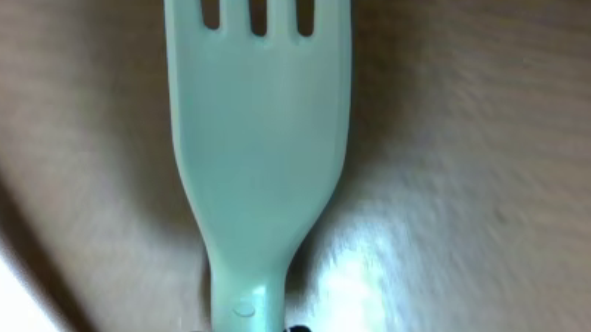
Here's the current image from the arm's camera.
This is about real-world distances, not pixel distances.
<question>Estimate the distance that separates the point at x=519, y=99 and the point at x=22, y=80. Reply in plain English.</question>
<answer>Looks like 83mm.</answer>
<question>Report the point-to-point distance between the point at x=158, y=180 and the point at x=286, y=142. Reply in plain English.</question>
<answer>They're about 30mm apart.</answer>
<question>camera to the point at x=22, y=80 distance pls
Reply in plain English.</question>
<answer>The depth is 80mm.</answer>
